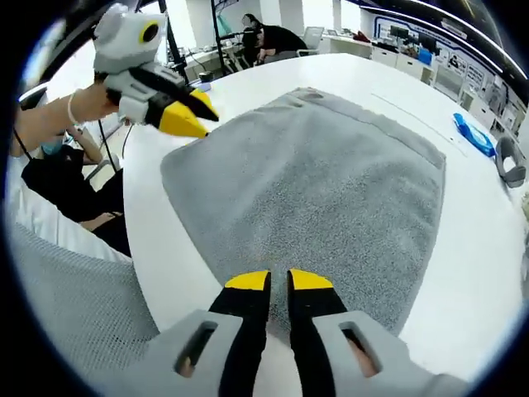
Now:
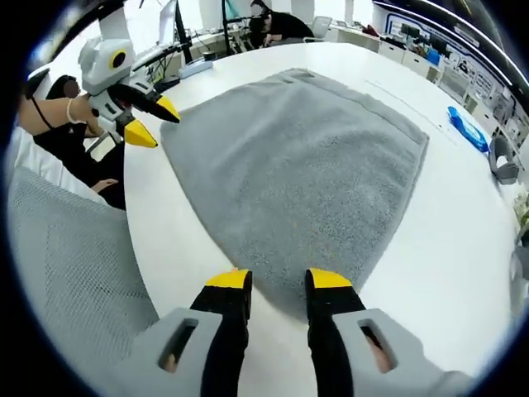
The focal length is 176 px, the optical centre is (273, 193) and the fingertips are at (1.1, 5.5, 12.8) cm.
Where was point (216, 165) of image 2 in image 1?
[226, 210]
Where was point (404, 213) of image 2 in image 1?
[432, 252]
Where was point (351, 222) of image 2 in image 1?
[386, 275]
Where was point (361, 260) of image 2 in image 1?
[396, 312]
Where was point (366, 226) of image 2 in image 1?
[400, 276]
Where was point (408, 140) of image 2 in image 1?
[428, 164]
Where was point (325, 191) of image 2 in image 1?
[358, 245]
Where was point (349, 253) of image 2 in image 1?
[384, 307]
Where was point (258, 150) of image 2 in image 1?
[273, 190]
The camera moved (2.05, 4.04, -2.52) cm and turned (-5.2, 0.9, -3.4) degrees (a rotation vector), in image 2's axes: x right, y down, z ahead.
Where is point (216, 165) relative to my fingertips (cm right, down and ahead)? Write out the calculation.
In image 1: (226, 210)
Lens distortion: too large to triangulate
Estimated depth ≈ 19.7 cm
Right of the camera ≈ -6.8 cm
Down from the camera ≈ -3.3 cm
Offset = (right, down, depth) − fingertips = (-6.8, -3.3, 19.7) − (1.1, 5.5, 12.8) = (-7.9, -8.8, 6.9) cm
Between the fingers? no
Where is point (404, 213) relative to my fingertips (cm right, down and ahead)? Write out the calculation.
In image 1: (432, 252)
Lens distortion: too large to triangulate
Estimated depth ≈ 15.3 cm
Right of the camera ≈ 14.4 cm
Down from the camera ≈ 2.3 cm
Offset = (right, down, depth) − fingertips = (14.4, 2.3, 15.3) − (1.1, 5.5, 12.8) = (13.3, -3.2, 2.5) cm
Between the fingers? no
